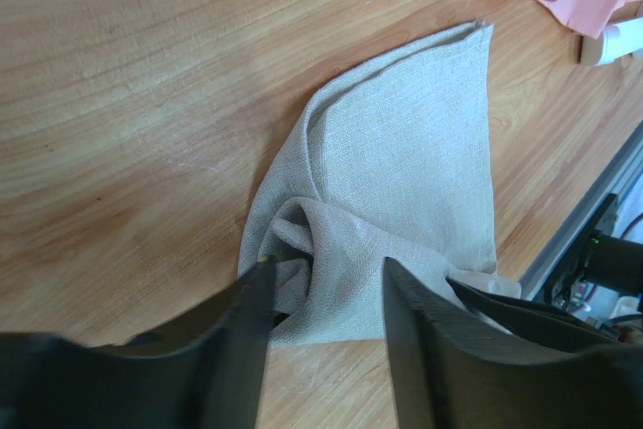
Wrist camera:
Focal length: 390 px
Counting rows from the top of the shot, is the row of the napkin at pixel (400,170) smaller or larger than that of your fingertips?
Smaller

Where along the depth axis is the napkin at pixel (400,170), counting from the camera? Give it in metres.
Roughly 0.213 metres

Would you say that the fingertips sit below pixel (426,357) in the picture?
No

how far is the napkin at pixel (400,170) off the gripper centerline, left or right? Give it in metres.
0.039 metres right

